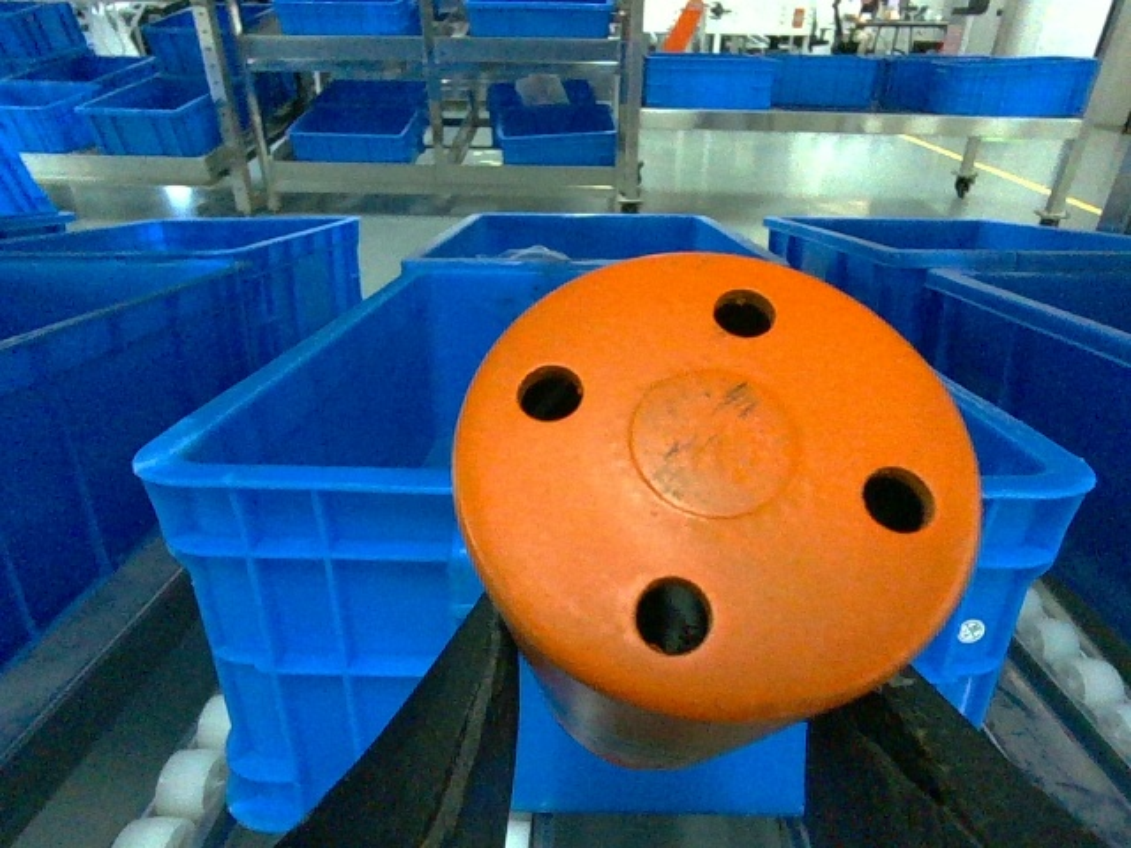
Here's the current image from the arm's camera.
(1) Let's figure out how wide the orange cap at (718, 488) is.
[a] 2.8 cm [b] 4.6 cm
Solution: b
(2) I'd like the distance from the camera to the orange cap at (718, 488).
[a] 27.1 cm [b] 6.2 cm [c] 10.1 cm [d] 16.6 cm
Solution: b
